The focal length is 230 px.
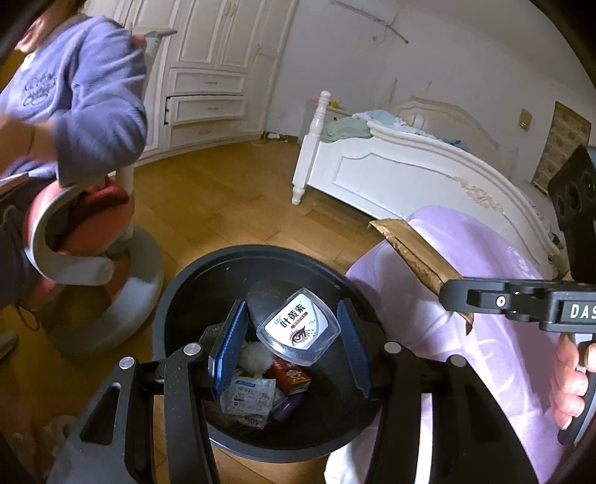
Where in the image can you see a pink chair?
[93,212]

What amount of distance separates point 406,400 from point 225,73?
2.29 meters

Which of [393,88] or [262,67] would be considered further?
[393,88]

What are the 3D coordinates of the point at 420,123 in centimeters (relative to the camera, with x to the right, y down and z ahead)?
(167.5, -163.3, 232.0)

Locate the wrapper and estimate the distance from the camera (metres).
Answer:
[410,249], 0.137 metres

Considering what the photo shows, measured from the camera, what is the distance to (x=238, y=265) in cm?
33.1

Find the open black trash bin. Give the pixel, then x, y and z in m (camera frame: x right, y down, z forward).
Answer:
[208, 268], at (-0.111, 0.026, 0.290)

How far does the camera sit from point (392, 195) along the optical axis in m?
1.13

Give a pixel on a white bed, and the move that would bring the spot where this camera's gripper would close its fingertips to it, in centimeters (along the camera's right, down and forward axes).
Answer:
(410, 171), offset (60.1, -43.0, 88.0)

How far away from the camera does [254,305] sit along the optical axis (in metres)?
0.12

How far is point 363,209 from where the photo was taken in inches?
49.45

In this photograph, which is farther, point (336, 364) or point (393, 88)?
point (393, 88)

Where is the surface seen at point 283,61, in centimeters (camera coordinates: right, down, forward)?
(-10.1, -218.4, 201.5)

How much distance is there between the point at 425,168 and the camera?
0.95 m

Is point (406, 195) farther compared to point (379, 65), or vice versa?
point (379, 65)

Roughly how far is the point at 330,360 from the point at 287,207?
112.5cm

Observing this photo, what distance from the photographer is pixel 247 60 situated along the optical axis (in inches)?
64.32

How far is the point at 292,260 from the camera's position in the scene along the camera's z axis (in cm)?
34.9

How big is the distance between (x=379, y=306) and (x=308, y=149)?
1.12 meters

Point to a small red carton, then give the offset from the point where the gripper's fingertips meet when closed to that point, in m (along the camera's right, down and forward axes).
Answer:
(288,376), offset (-0.006, 0.211, 0.264)

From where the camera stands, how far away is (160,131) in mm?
1409

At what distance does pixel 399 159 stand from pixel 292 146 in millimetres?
1768

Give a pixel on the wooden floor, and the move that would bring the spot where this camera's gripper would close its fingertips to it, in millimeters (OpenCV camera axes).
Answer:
(224, 193), offset (-420, -376, 1225)
